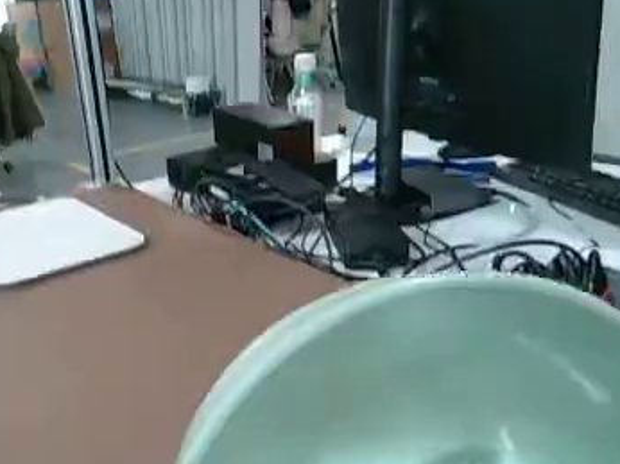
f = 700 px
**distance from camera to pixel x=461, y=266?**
Around 90 centimeters.

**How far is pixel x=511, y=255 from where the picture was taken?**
Looks like 91 centimeters.

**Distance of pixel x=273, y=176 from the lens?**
115 centimeters, roughly.

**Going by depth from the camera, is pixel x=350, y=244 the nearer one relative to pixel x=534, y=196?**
Yep.

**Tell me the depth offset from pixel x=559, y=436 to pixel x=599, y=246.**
Pixel x=599, y=246 sits 76 centimeters further back.

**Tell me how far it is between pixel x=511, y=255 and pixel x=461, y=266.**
About 7 centimeters apart.

